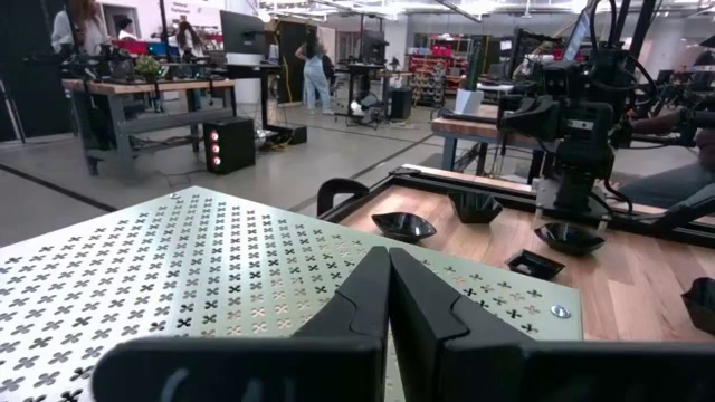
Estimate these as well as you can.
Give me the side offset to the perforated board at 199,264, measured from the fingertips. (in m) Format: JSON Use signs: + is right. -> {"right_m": -0.105}
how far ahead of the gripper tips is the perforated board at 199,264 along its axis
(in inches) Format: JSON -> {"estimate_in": 3.6}
